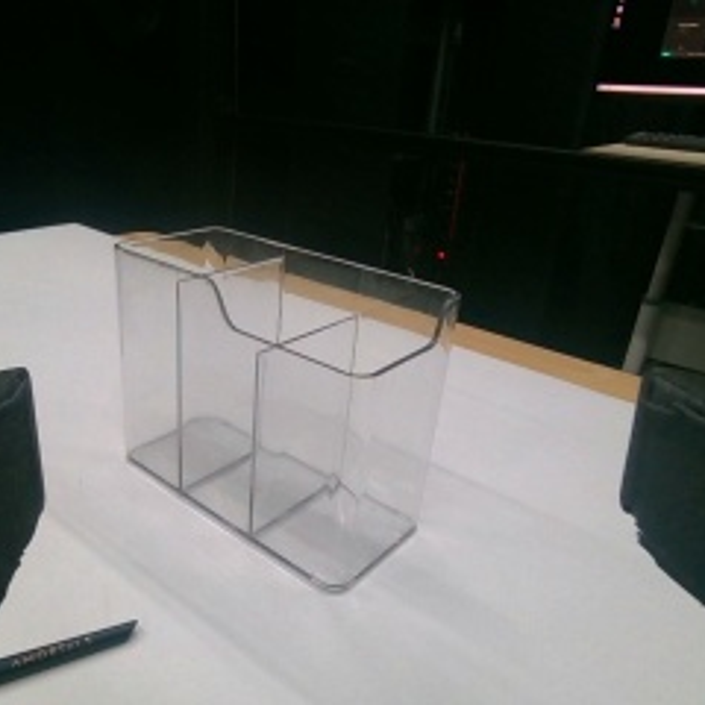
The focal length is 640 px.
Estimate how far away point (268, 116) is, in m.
1.450
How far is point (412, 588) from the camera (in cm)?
23.2
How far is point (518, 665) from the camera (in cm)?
20.3
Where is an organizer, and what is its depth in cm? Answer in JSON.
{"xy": [245, 418], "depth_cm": 23.0}
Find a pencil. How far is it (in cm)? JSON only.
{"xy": [24, 665], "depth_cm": 18.9}
